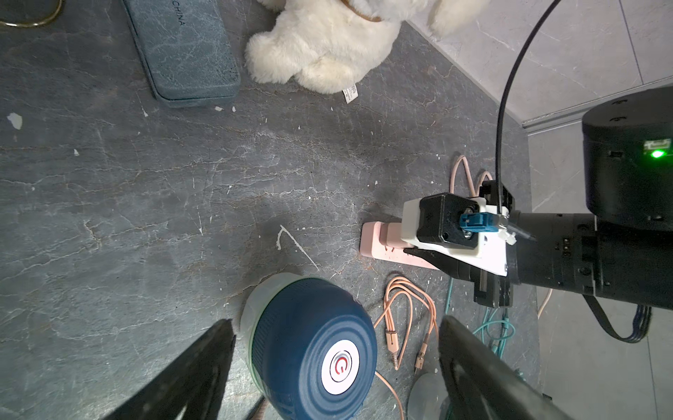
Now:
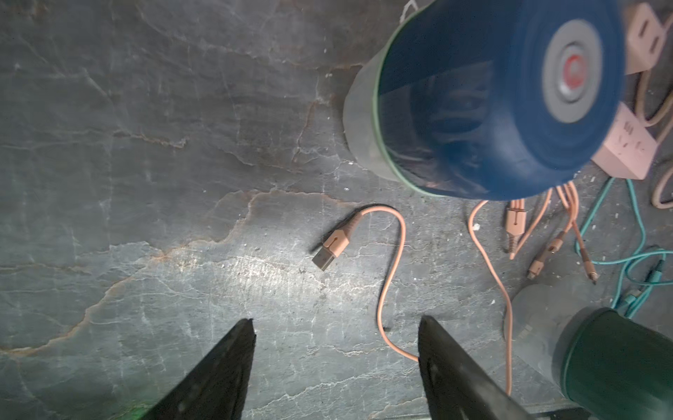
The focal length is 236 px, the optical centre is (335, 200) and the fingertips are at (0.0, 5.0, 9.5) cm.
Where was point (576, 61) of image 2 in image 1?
[341, 359]
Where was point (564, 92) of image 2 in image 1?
[337, 378]
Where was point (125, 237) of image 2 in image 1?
out of view
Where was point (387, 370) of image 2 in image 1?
out of view
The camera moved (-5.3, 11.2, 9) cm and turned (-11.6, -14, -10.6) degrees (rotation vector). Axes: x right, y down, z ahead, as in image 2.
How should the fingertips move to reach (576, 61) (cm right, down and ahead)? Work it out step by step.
In image 1: (341, 359)
Lens distortion: small, but non-square pixels can throw off triangulation
Depth by eye ≈ 7.9 cm
Right of the camera ≈ 8.1 cm
Down from the camera ≈ -4.4 cm
From the fingertips = (right, down, depth) - fingertips = (8.1, -4.4, 7.9) - (0.0, 5.0, 9.5) = (8.1, -9.4, -1.6) cm
Between the fingers? no
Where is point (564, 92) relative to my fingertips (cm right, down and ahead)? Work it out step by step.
In image 1: (337, 378)
Lens distortion: small, but non-square pixels can throw off triangulation
Depth by eye ≈ 8.0 cm
Right of the camera ≈ 7.8 cm
Down from the camera ≈ -3.4 cm
From the fingertips = (right, down, depth) - fingertips = (7.8, -3.4, 8.0) - (0.0, 5.0, 9.5) = (7.8, -8.4, -1.5) cm
Between the fingers? no
